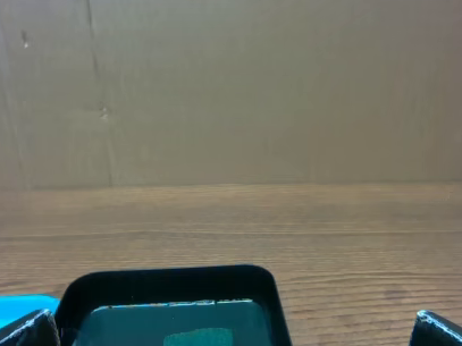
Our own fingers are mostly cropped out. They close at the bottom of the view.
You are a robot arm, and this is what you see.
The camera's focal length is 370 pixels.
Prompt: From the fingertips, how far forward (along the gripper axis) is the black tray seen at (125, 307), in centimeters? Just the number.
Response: 20.8

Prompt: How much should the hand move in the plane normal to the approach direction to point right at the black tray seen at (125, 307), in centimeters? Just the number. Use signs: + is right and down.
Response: -10.5, 17.8

